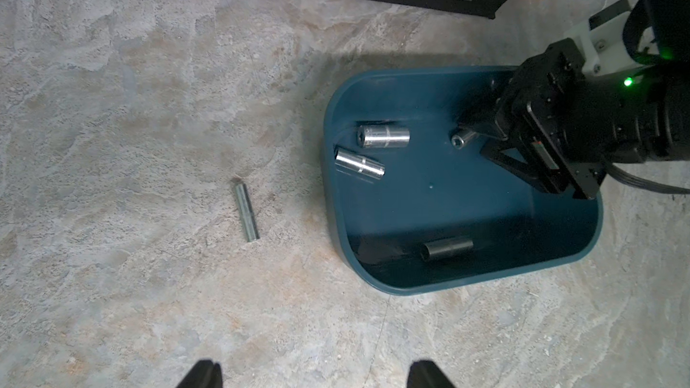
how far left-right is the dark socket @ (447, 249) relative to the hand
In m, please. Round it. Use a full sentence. The TCP must translate sideways to align with the dark socket @ (447, 249), by 0.12 m right.
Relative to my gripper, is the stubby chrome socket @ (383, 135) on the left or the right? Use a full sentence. From the hand's current position, the stubby chrome socket @ (383, 135) is to the right.
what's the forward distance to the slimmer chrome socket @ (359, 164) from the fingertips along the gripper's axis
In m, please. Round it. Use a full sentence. Depth-wise, along the approach, the slimmer chrome socket @ (359, 164) lies in front of the fingers by 0.21 m.
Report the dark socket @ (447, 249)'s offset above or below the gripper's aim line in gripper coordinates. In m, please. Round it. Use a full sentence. In the gripper's own frame, the vertical correction needed to align with the dark socket @ (447, 249) is 0.09 m down.
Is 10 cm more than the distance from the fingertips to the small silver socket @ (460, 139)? no
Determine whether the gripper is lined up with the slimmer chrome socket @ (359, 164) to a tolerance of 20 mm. no
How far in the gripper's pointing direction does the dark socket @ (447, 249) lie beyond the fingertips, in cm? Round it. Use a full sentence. To be level with the dark socket @ (447, 249), the gripper must still advance 18 cm.
